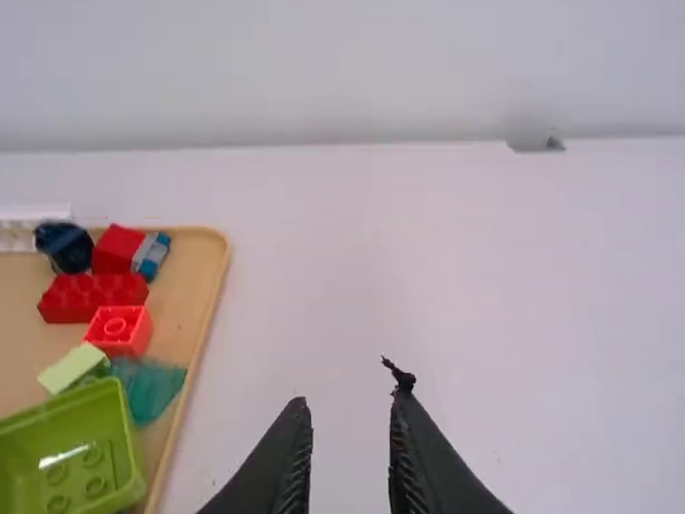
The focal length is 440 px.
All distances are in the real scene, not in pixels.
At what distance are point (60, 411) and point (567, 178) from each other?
489mm

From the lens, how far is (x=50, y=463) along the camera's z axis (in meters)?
0.21

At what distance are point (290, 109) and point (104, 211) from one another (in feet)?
0.79

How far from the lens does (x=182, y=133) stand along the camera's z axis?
0.55 metres

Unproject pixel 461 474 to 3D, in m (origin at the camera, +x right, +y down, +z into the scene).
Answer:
(0.017, 0.031, 0.060)

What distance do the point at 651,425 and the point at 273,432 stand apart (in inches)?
10.71

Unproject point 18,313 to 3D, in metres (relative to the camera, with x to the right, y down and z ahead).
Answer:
(-0.240, 0.042, 0.321)

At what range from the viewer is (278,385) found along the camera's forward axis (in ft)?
0.91

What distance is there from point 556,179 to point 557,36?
0.548 feet

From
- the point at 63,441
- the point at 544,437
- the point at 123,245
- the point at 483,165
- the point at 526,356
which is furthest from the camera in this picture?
the point at 483,165

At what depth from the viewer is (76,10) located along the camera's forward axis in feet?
1.50

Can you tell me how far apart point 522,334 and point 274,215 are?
243mm

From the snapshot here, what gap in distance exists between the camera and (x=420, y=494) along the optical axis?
0.207 feet

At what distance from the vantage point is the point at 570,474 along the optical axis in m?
0.23

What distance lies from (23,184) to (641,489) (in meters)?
0.59

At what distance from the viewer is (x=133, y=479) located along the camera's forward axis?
0.617ft

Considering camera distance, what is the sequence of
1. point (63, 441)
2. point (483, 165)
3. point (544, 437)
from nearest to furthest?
point (63, 441) < point (544, 437) < point (483, 165)

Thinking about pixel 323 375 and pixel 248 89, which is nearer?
pixel 323 375

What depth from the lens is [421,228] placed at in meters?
0.40

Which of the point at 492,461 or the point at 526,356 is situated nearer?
the point at 492,461

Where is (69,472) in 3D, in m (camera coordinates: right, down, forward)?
(-0.133, 0.105, 0.211)

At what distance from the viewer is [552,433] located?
0.25 m

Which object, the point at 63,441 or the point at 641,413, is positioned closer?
the point at 63,441
